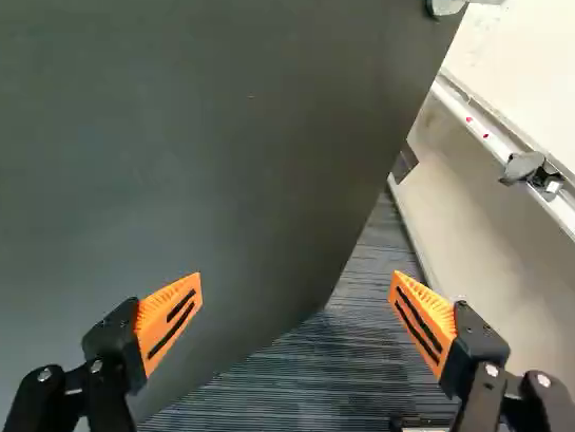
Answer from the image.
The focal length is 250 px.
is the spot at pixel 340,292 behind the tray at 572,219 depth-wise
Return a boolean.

true

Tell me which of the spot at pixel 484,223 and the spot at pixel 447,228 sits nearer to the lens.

spot at pixel 484,223

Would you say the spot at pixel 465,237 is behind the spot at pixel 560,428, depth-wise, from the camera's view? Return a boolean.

true

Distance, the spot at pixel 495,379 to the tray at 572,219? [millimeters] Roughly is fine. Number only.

701

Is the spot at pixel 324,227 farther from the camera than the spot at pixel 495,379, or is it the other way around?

spot at pixel 324,227

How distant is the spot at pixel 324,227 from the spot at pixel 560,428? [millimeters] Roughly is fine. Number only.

488

